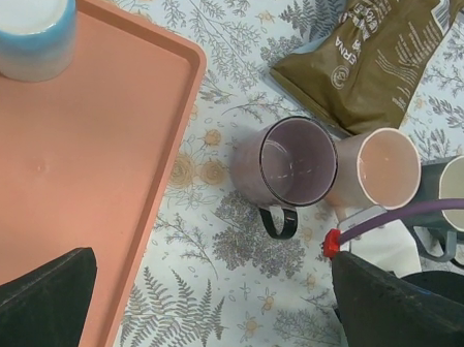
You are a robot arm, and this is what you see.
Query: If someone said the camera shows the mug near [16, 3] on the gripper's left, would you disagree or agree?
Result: agree
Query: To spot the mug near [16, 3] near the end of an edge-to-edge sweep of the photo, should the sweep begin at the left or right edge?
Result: right
